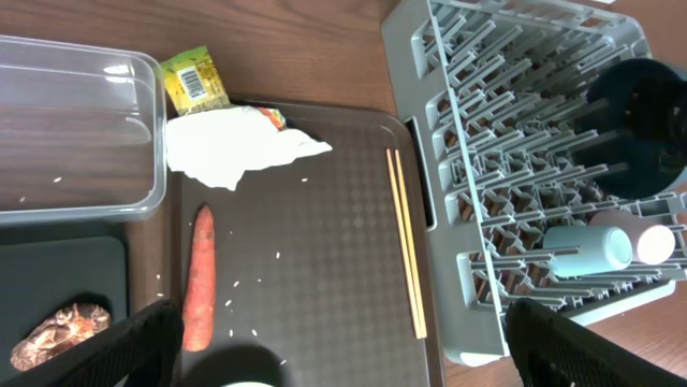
The orange carrot appears at a camera distance of 32.1 centimeters.
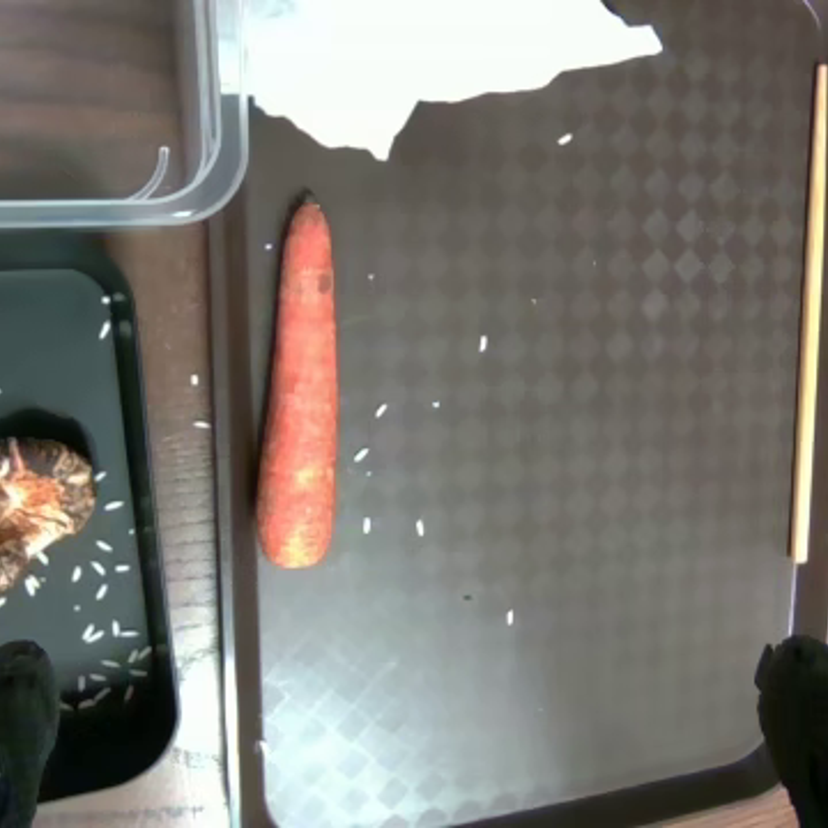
The black tray near (488, 675) appears at a camera distance of 33.6 centimeters.
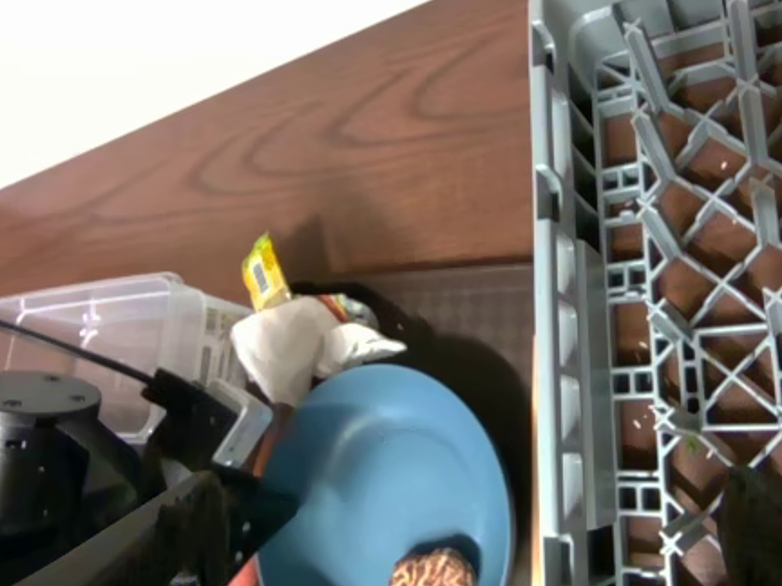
The blue plate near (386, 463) appears at a camera distance of 43.4 centimeters.
